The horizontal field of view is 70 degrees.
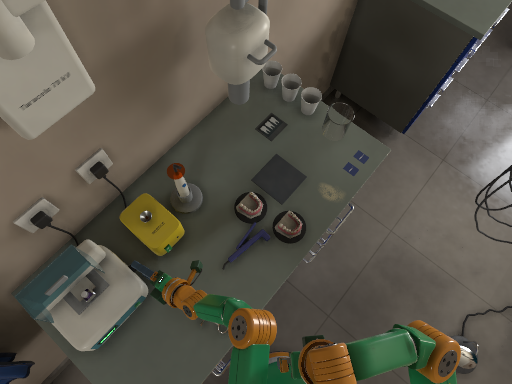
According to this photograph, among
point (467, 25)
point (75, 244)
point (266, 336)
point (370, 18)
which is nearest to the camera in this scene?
point (266, 336)

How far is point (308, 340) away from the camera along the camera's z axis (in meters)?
0.575

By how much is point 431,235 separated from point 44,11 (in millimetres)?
2056

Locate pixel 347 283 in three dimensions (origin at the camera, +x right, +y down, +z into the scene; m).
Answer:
(0.485, 0.485, 1.922)

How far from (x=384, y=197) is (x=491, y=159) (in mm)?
752

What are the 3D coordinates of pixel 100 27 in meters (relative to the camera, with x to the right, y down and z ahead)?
(-0.300, -0.318, 0.701)

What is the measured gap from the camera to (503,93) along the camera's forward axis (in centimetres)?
244.1

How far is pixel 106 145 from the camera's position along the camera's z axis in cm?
94.0

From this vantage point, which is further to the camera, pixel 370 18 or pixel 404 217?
pixel 404 217

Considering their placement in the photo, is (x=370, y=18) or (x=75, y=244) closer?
(x=75, y=244)

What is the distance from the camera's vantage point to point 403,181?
2.163 metres

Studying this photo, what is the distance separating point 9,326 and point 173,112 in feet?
2.740

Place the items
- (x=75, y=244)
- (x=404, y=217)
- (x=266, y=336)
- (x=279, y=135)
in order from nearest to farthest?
(x=266, y=336)
(x=75, y=244)
(x=279, y=135)
(x=404, y=217)

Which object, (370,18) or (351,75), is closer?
(370,18)

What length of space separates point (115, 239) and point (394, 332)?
0.833 meters

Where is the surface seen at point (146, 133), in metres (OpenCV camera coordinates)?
(-0.316, -0.169, 1.048)

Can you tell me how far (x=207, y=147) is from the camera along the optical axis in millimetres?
1209

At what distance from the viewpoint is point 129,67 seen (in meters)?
0.829

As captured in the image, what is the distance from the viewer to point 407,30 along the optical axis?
1.657m

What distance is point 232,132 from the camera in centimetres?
123.4

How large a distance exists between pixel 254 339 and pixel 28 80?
1.871ft

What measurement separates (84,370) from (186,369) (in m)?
0.264

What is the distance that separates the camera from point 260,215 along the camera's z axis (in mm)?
1116
